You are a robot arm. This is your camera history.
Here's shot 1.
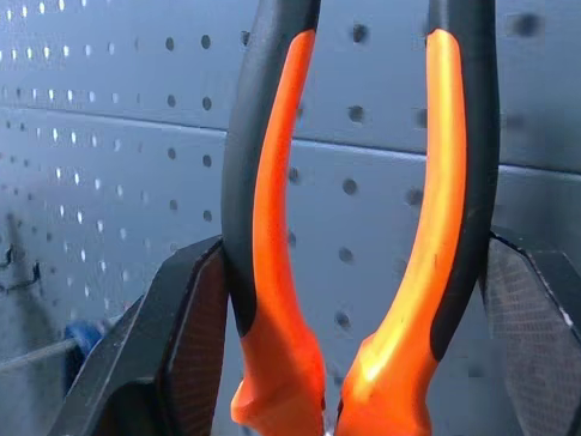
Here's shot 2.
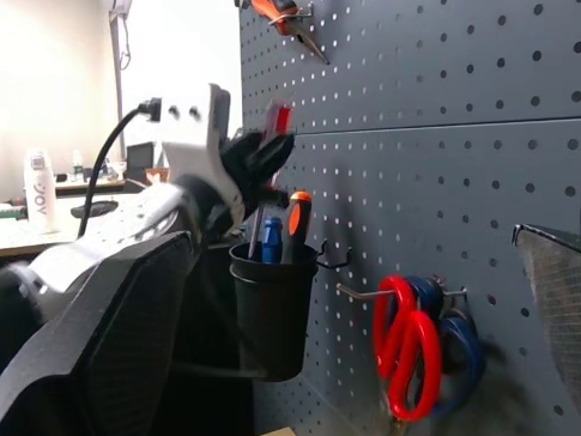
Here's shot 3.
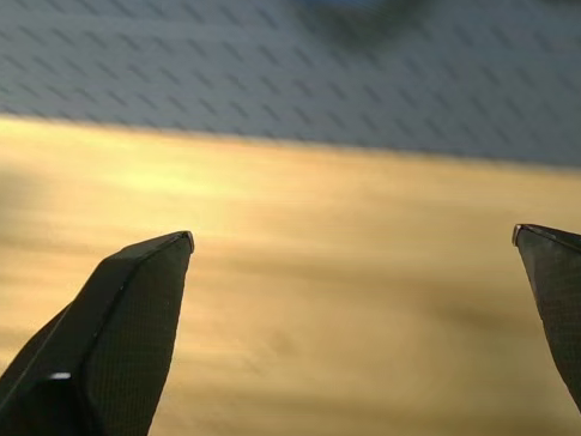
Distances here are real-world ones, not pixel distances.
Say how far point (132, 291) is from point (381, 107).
0.272 meters.
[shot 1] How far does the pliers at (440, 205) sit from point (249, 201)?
0.033 meters.
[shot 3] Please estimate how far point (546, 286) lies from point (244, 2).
0.242 meters.
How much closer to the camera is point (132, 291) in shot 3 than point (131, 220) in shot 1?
0.166 meters.
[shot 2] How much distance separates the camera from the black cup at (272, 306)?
0.409 meters.
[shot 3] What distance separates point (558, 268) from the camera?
0.086 meters.
